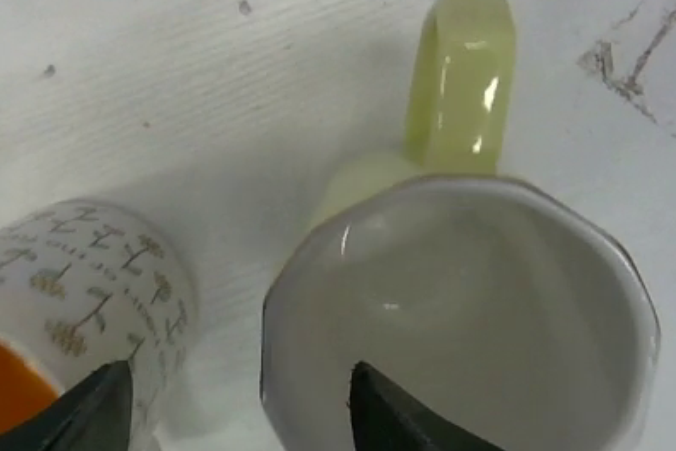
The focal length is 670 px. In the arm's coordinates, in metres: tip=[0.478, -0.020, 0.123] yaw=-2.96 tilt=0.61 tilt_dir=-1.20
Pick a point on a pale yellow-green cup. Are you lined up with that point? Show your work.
Pale yellow-green cup: at (465, 60)
Where the gripper would land if it went straight down: (277, 241)
Offset right in the picture ≈ 0.047 m
Offset up in the picture ≈ 0.063 m
Picture right, in the arm's axes = (cos(yaw), sin(yaw)) = (cos(-2.96), sin(-2.96)) = (-0.984, -0.181)
Picture up, in the arm's axes = (-sin(yaw), cos(yaw)) = (0.181, -0.984)
Move = offset right × picture right + offset up × picture up = 0.047 × (-0.984, -0.181) + 0.063 × (0.181, -0.984) = (-0.035, -0.070) m
Goal = tip + move = (0.478, -0.020) + (-0.035, -0.070) = (0.443, -0.090) m
Length of the move = √((-0.035)² + (-0.070)²) = 0.078 m
Lined up (within 0.02 m)? 0.078 ≥ 0.02, so no
